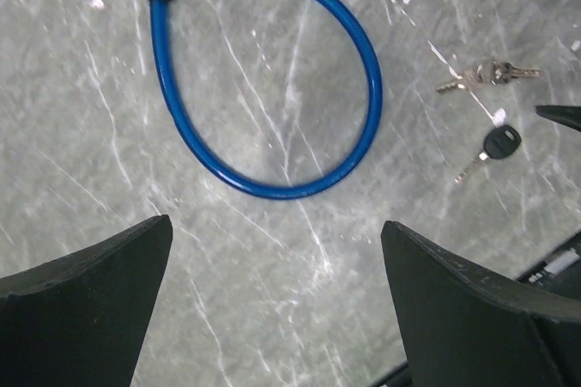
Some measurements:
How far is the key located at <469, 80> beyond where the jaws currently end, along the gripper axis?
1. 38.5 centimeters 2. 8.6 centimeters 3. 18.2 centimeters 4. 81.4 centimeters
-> 3.
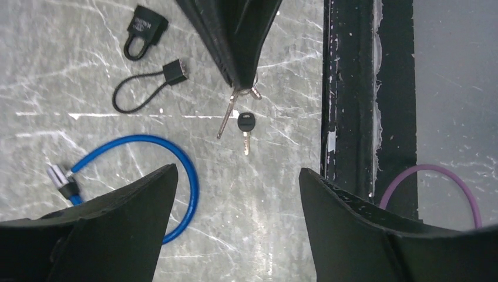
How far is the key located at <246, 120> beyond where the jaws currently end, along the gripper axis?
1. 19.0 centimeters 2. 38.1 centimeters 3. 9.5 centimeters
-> 1.
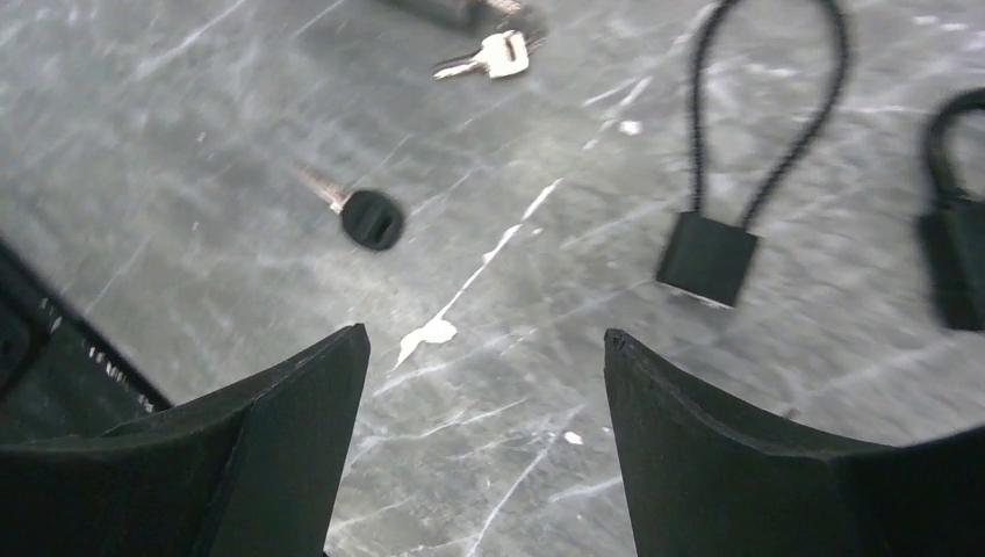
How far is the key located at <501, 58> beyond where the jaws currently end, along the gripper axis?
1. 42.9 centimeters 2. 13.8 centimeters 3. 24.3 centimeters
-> 2.
